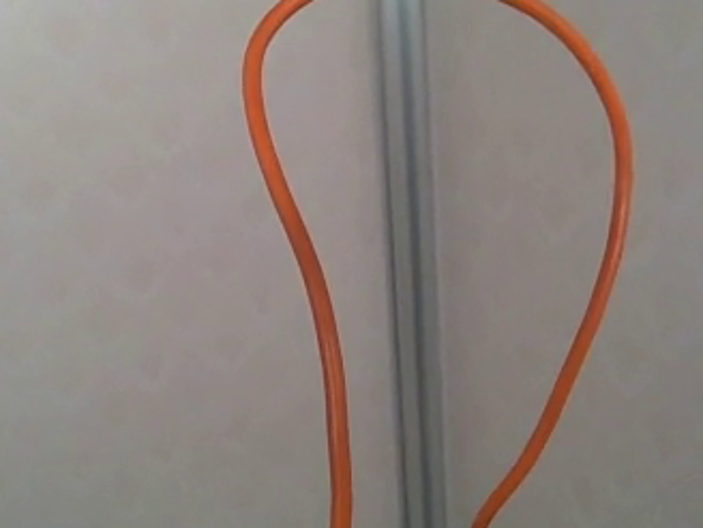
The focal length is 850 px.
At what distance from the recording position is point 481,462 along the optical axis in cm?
67.7

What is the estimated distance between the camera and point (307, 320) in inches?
27.42

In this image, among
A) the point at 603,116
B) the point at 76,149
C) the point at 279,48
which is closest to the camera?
the point at 603,116

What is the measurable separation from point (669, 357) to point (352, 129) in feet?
1.027

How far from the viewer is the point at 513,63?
54.7 centimetres

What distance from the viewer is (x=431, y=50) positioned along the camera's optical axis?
0.645 metres

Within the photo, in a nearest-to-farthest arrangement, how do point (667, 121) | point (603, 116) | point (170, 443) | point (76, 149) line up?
point (667, 121), point (603, 116), point (76, 149), point (170, 443)

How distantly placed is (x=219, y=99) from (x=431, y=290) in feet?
0.758

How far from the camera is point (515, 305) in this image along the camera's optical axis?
1.944 feet

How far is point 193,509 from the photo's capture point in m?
0.695

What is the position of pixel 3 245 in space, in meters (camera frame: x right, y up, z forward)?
(-0.245, 0.013, 0.584)

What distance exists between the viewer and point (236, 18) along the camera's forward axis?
0.612 m

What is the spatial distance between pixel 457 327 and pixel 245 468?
0.698 feet

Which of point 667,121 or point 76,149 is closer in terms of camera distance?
point 667,121

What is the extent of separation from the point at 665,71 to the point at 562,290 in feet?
0.534

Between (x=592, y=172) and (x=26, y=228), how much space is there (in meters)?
0.381

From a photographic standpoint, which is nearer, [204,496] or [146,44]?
[146,44]

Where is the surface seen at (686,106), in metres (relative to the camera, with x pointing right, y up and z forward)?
(0.159, 0.075, 0.407)

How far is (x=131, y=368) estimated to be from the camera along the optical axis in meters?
0.645

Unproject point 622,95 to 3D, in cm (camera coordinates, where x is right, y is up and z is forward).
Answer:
(14.1, 8.8, 44.7)

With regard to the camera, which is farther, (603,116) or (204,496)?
(204,496)

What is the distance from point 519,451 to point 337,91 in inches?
11.90

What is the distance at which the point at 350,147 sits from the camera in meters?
0.670
